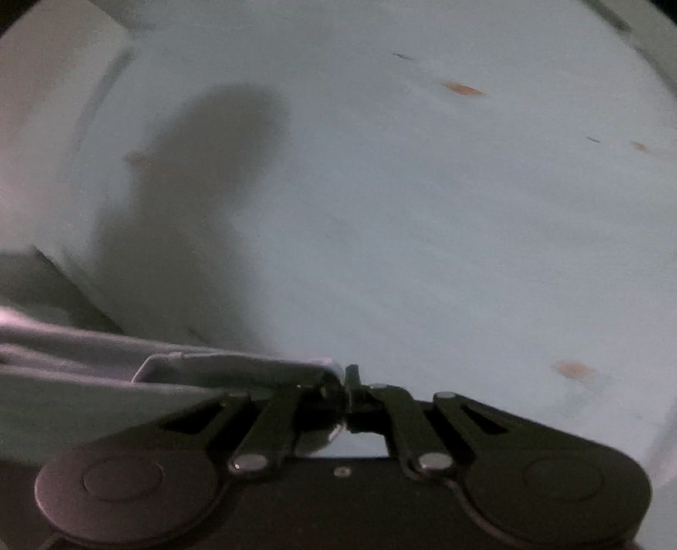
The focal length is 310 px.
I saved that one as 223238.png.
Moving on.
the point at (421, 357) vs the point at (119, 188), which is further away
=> The more distant is the point at (119, 188).
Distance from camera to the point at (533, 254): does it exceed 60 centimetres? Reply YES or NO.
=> NO
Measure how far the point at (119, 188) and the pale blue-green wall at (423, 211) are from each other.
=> roughly 60.9 centimetres
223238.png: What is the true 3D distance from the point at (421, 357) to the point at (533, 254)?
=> approx 23.2 centimetres
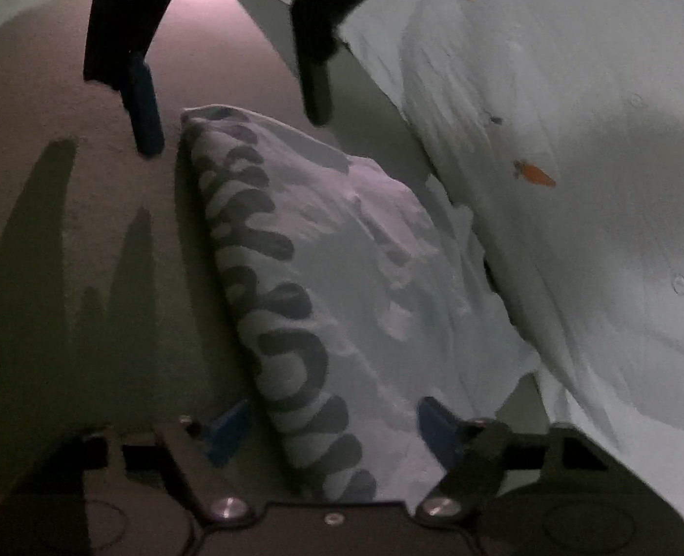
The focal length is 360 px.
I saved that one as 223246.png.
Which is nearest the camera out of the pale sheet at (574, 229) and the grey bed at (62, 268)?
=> The grey bed is closer.
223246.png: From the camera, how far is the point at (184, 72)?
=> 27.5 centimetres or so.
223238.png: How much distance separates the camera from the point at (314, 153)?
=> Roughly 44.6 centimetres.
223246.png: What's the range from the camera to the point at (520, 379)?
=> Depth: 41.5 centimetres.
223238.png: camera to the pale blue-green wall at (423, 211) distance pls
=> Looks like 43.0 centimetres.
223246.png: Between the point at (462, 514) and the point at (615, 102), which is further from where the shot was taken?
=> The point at (615, 102), by depth.
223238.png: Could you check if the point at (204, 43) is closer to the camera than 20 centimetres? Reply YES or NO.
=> NO
